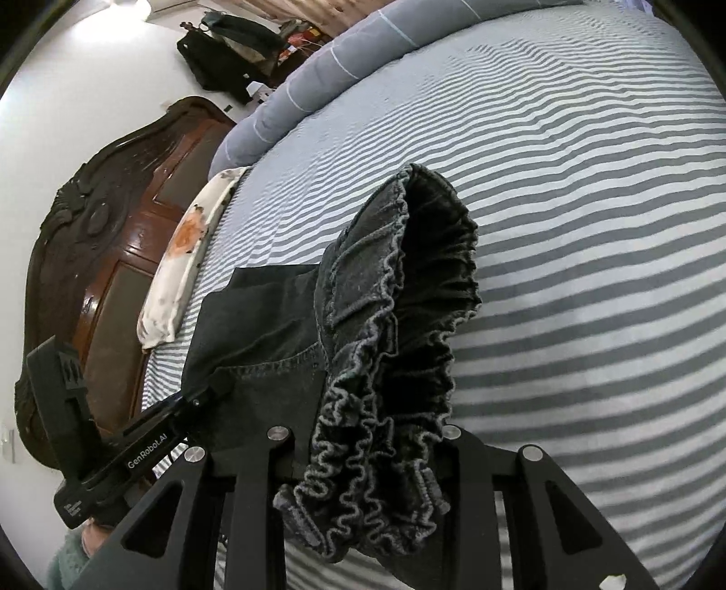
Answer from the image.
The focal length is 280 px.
What depth does the camera see point (195, 201) at? ~29.9 inches.
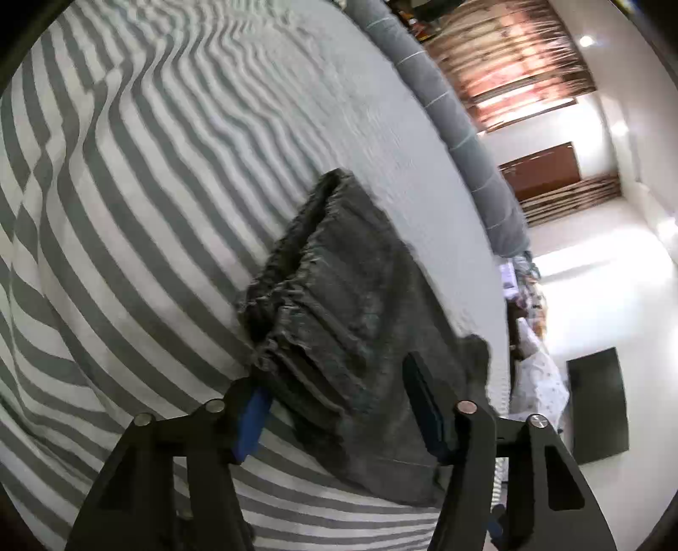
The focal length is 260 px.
What depth does the camera see point (546, 184) at? ~102.8 inches.
